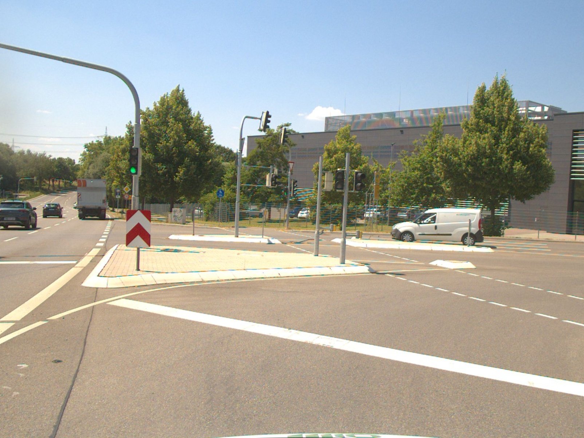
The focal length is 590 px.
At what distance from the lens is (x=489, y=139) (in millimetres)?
36057

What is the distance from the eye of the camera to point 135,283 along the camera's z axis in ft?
37.9

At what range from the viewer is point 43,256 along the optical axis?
1735cm

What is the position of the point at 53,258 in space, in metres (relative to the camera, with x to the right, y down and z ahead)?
(-6.64, 1.04, 16.53)

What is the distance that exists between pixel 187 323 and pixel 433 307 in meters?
4.82

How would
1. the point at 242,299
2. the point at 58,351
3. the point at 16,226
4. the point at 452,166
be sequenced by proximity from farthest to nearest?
the point at 452,166 → the point at 16,226 → the point at 242,299 → the point at 58,351

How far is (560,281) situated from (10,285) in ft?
46.5

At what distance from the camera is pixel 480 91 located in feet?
125

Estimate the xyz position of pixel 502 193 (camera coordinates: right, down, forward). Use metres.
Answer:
(13.62, -1.58, 37.93)

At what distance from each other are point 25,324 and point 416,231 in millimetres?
24919

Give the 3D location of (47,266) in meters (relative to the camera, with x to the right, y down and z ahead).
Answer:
(-5.92, 1.09, 14.43)

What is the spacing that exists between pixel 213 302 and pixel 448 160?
30620mm

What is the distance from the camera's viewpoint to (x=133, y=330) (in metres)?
7.37

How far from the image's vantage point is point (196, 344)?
6.75 m

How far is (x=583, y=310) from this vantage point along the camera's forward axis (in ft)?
37.5

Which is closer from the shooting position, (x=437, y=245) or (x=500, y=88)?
(x=437, y=245)

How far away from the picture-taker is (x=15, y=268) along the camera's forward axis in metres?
13.9

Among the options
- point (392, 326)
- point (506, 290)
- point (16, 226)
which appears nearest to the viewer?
point (392, 326)

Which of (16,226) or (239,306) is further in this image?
(16,226)

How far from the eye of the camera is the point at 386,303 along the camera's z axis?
1078 cm

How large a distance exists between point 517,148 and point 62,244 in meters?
27.2

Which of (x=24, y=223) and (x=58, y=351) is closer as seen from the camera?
(x=58, y=351)

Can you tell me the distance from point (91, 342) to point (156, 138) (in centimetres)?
4522
